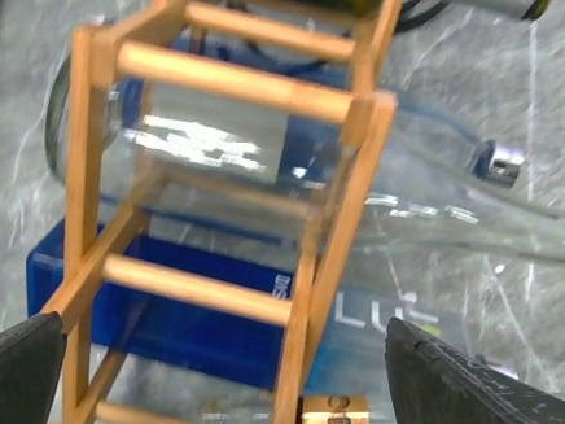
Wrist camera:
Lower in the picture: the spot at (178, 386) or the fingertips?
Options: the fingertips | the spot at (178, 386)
the spot at (178, 386)
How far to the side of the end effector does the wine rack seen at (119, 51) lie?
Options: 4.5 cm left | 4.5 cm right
4.5 cm left
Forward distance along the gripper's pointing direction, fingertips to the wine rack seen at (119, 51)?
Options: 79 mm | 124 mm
124 mm
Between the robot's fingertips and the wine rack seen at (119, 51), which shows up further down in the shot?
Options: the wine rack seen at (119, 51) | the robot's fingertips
the robot's fingertips
